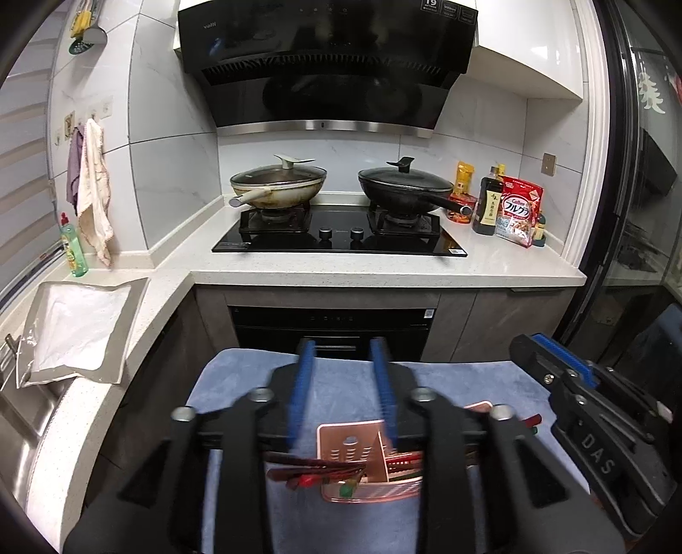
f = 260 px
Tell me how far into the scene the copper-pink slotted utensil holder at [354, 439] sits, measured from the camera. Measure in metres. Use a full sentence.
Seen from the camera, the copper-pink slotted utensil holder at [354, 439] lies at a depth of 0.241 m.
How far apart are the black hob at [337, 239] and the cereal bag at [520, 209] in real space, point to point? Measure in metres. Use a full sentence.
The cereal bag at [520, 209] lies at a distance from the black hob at [337, 239] of about 0.722 m.
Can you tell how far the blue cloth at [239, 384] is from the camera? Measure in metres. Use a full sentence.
Seen from the camera, the blue cloth at [239, 384] lies at a depth of 0.403 m.
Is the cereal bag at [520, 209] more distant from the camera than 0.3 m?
Yes
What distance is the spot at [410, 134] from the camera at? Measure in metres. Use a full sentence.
The camera's distance to the spot at [410, 134] comes out to 0.929 m.
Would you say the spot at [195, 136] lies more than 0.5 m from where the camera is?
Yes
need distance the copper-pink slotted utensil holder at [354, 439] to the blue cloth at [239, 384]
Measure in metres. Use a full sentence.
As the crow flies, the copper-pink slotted utensil holder at [354, 439] to the blue cloth at [239, 384] is 0.251 m.
